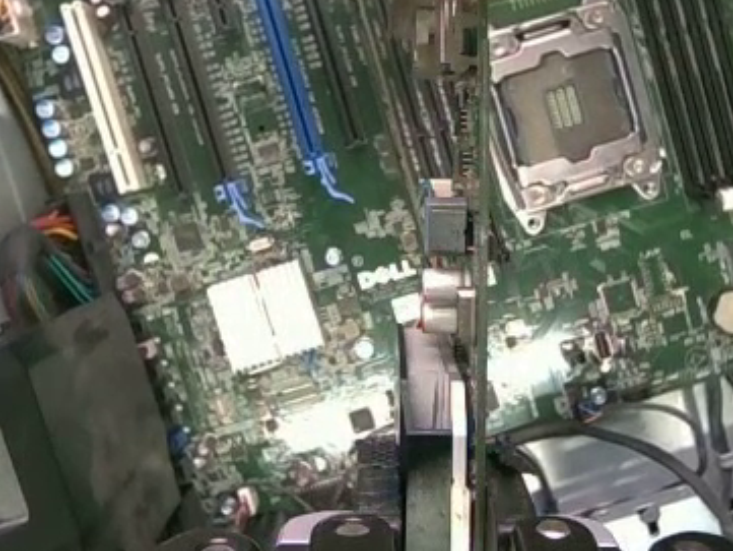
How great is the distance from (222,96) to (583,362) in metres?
0.207

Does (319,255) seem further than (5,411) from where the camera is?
Yes

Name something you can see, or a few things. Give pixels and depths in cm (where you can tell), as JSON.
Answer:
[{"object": "open processor socket", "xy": [575, 110], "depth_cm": 35.6}, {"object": "gpu", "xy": [443, 395]}]

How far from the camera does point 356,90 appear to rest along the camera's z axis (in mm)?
357

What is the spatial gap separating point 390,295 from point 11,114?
0.187 metres

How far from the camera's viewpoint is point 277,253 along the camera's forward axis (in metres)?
0.370

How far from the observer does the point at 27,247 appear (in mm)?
313

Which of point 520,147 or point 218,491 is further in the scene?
point 218,491

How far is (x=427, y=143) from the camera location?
36.0 cm

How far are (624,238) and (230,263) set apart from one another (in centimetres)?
18.2

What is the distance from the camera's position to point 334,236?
1.209ft

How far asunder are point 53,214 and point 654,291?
27.1 cm

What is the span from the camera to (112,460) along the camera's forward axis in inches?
12.12

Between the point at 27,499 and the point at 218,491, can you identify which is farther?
the point at 218,491

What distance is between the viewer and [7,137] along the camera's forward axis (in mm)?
345

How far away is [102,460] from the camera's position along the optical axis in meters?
0.299

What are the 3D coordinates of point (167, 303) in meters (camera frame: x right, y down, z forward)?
(-0.091, 0.013, 0.375)

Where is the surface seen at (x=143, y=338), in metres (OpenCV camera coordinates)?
(-0.103, 0.029, 0.378)
